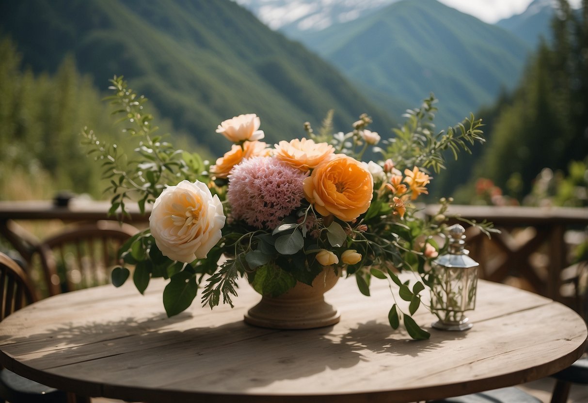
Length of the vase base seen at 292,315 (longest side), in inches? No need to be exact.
6 in
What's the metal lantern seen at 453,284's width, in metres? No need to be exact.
0.07 m
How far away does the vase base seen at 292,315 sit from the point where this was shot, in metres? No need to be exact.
1.23 m
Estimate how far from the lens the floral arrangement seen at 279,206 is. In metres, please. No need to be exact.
1.14 m
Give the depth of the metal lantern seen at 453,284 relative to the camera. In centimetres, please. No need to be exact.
125 cm
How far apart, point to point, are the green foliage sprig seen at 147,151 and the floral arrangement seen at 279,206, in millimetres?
274 mm
